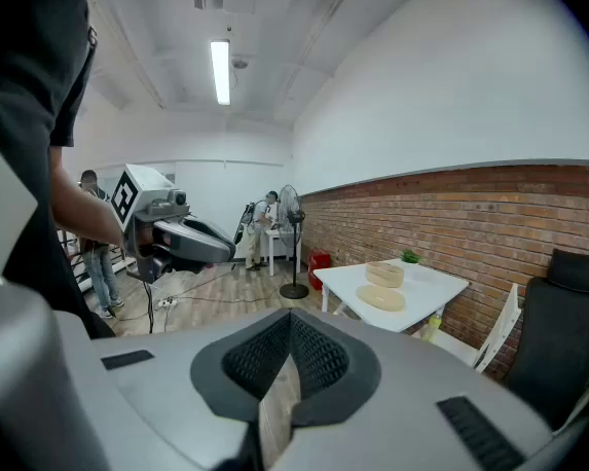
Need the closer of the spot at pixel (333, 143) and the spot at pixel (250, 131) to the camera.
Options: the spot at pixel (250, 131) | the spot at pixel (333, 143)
the spot at pixel (333, 143)
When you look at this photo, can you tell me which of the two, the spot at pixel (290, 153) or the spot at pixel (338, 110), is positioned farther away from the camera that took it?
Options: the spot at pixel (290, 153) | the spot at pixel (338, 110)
the spot at pixel (290, 153)
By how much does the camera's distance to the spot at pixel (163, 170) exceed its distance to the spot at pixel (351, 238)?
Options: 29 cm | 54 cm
54 cm
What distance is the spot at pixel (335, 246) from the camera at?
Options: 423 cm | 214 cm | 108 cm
214 cm
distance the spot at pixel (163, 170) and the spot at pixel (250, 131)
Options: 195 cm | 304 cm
195 cm
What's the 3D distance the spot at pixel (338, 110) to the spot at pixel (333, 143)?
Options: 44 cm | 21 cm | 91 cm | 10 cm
44 cm
